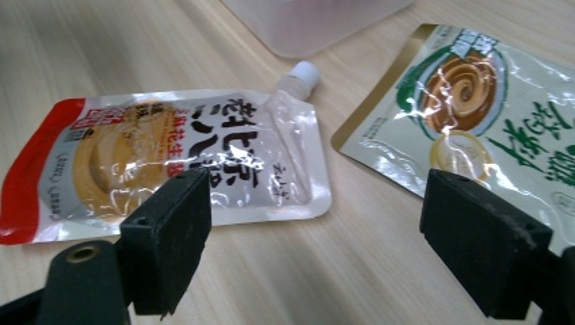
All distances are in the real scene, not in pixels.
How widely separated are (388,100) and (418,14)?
0.322 feet

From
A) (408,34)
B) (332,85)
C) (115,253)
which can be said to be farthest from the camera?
(408,34)

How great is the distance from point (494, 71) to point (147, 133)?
0.195 m

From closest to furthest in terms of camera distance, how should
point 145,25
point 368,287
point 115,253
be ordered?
1. point 115,253
2. point 368,287
3. point 145,25

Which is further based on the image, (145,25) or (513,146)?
(145,25)

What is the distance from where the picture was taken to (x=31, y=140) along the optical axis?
0.158 metres

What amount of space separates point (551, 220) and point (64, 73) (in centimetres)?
30.8

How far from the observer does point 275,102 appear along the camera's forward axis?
0.166m

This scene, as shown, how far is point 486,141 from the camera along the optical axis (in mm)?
152

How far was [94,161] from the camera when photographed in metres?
0.148

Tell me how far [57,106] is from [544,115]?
28.0 cm

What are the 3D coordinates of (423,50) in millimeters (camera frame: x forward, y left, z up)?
(185, -86, 71)

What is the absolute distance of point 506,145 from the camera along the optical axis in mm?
151

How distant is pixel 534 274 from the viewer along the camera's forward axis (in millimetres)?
62

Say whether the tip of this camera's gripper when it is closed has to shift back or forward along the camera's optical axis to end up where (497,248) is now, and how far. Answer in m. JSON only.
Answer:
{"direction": "back", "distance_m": 0.047}

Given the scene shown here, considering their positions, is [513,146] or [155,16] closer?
[513,146]

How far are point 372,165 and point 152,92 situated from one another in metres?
0.138

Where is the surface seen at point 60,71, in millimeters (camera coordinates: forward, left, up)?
(213, 165, 67)

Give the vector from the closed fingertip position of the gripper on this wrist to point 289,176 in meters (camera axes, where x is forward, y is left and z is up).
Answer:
(0.037, 0.008, -0.001)

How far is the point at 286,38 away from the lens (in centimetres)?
18.2

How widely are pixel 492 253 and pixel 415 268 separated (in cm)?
7.3

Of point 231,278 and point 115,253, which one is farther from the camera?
point 231,278

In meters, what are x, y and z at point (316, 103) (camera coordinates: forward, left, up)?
(0.184, -0.018, 0.037)

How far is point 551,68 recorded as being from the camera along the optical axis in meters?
0.167

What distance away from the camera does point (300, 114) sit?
0.162 meters

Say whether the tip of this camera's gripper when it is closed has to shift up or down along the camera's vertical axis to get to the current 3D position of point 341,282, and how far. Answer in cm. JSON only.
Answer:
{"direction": "down", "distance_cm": 4.7}

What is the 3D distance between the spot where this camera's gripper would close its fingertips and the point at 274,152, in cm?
4.4
